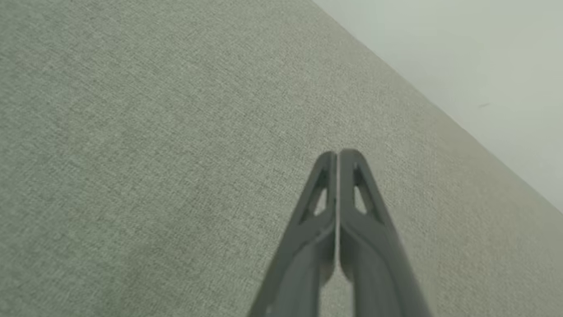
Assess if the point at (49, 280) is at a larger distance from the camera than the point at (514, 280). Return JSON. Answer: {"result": false}
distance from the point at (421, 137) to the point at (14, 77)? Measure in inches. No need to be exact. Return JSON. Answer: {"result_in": 12}
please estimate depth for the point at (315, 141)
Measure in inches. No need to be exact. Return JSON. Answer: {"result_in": 11}
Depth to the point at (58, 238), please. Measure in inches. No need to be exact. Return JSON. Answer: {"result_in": 6}
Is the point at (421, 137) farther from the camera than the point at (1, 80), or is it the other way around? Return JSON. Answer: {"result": "point at (421, 137)"}
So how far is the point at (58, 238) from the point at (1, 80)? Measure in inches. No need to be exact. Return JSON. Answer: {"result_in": 3}
